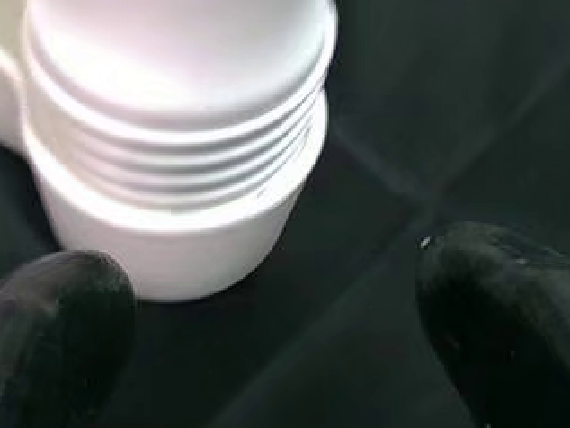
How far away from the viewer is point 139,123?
0.095 metres

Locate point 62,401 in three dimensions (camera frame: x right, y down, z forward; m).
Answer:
(-0.023, 0.019, 0.075)

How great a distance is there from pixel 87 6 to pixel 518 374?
6.4 centimetres

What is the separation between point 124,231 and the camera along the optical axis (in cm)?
10.9

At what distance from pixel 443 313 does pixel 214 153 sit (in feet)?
0.118

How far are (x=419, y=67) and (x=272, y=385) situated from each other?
8.0 centimetres

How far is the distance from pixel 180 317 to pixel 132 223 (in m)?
0.031

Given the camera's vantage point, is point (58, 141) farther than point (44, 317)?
Yes

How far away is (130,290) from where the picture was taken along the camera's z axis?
0.095m

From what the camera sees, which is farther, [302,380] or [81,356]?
[302,380]

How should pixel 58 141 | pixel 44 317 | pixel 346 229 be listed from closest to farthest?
pixel 44 317 → pixel 58 141 → pixel 346 229

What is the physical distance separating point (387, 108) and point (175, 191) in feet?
0.233

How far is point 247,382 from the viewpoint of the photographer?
0.129m

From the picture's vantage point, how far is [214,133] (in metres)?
0.097

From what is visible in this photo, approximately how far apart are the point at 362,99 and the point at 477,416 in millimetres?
87

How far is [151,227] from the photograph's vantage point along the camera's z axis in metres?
0.109

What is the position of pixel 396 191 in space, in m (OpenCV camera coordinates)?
(0.022, -0.005, 0.153)

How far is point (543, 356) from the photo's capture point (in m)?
0.074

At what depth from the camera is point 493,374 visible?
0.281ft

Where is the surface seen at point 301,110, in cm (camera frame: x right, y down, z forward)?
(0.2, -1.5, 10.5)

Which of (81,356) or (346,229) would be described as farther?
(346,229)

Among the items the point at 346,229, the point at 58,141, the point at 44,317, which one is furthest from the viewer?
the point at 346,229

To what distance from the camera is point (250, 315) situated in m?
0.136
